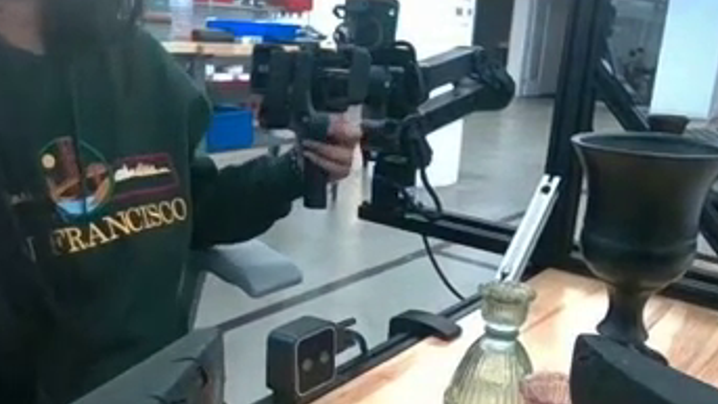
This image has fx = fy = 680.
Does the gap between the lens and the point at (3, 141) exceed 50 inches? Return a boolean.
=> False
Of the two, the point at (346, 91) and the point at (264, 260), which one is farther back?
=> point at (264, 260)
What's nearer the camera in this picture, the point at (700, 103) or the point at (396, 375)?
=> point at (396, 375)
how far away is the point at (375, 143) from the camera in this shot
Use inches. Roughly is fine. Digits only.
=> 34
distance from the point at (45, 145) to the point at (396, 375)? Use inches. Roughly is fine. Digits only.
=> 13
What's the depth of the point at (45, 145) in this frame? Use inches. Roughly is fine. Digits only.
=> 21
